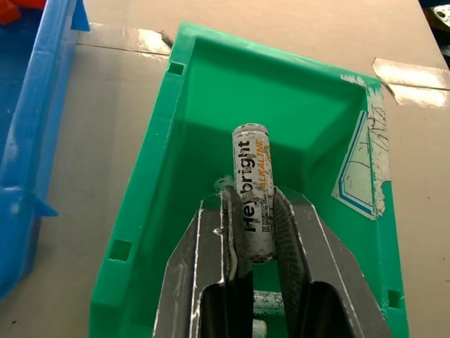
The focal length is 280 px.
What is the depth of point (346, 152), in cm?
15.9
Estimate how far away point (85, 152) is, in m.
0.19
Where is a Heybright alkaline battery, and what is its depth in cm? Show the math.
Position in the image: (253, 191)
Edges: (248, 124), (262, 261)
Span in the image = √((262 − 248)² + (261 − 124)²) = 138 px
Real span ≈ 5.0 cm
Depth = focal length × real span ÷ span in the image = 280 × 5.0 ÷ 138 = 10.1 cm
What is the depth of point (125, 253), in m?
0.09
